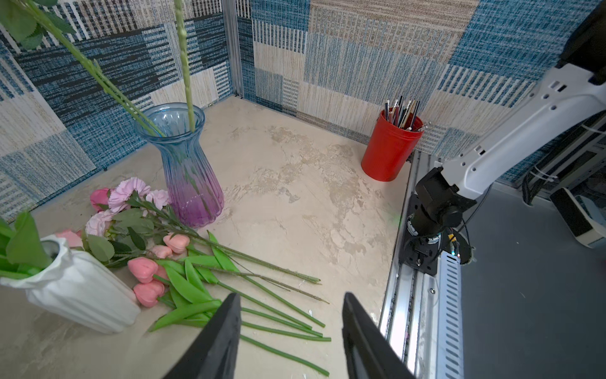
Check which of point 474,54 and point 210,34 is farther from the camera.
point 210,34

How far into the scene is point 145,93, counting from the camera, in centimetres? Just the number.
61.9

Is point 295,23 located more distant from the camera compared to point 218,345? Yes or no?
Yes

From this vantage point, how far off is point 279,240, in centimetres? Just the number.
45.5

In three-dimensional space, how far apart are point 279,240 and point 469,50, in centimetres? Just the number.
61.5

